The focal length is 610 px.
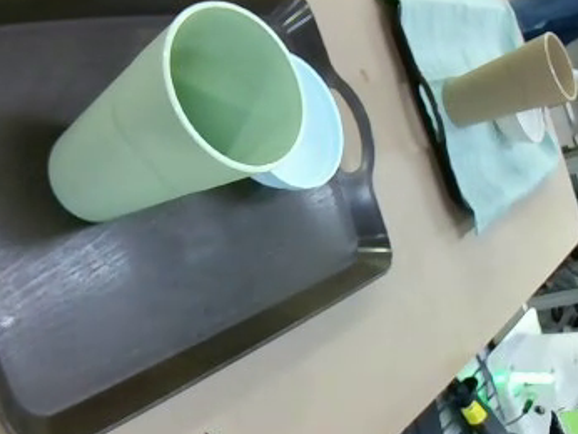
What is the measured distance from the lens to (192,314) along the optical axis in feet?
1.40

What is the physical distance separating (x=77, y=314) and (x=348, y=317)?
265 millimetres

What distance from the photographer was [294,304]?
1.594ft

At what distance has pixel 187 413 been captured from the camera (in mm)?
408

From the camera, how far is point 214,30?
0.31 m

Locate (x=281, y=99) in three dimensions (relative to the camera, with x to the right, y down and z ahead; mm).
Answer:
(-4, -62, 316)

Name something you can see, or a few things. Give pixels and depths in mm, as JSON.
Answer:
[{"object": "green tumbler", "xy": [177, 114], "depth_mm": 253}]

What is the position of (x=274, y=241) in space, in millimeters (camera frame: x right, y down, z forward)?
(-12, 20, 498)

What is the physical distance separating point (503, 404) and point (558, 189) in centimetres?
40.1

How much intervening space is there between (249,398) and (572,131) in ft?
13.73

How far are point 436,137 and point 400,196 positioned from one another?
0.11 metres

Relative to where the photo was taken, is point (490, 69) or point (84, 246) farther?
point (490, 69)

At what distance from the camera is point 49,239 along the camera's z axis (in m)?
0.36

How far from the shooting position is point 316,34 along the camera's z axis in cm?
56.4

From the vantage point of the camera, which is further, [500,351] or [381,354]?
[500,351]

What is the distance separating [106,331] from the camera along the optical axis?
376 millimetres

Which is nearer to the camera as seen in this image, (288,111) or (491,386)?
(288,111)

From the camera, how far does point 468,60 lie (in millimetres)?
839
